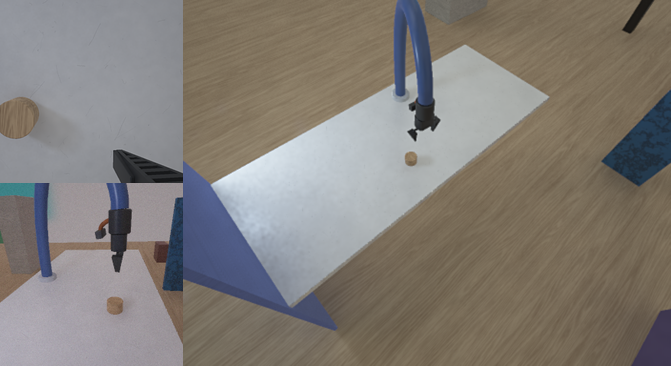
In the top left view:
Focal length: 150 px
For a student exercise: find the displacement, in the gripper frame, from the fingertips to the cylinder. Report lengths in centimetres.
left 5.6; up 0.6; forward 9.4
